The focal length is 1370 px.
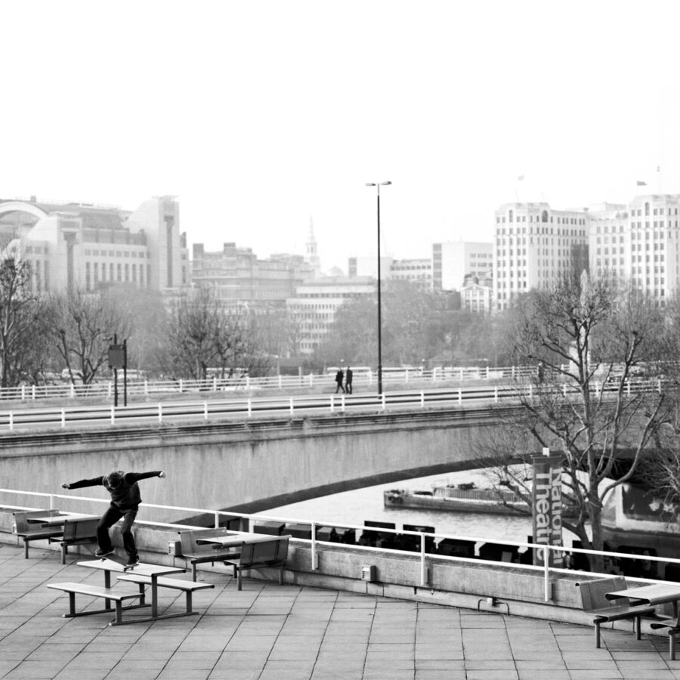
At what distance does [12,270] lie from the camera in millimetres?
74125

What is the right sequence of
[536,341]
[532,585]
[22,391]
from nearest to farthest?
[532,585] < [22,391] < [536,341]

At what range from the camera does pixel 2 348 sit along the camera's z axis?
228ft

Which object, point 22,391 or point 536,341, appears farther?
point 536,341

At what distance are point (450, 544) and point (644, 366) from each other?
18.0 metres

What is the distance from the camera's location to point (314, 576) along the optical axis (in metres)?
17.8

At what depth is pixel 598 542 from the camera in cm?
4491

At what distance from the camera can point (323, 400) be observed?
42.8 metres

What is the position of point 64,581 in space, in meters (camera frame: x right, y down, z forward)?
(-3.73, 3.27, 18.55)

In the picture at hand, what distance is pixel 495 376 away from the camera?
234 feet

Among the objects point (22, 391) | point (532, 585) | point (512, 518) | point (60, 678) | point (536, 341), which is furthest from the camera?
point (512, 518)

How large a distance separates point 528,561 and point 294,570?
83.5 ft

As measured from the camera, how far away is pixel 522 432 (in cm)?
4775

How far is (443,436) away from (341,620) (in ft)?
97.2

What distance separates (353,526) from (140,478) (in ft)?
11.1

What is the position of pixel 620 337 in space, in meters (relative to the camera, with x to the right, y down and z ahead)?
(14.51, -0.14, 70.75)

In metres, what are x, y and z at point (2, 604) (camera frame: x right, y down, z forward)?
(-4.18, 3.27, 16.95)

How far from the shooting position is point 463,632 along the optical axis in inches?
585

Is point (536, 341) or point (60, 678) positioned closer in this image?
point (60, 678)

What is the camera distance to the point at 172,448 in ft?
127

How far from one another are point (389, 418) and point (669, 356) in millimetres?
24560

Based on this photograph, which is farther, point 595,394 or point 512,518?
point 512,518

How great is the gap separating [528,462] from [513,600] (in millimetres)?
33000
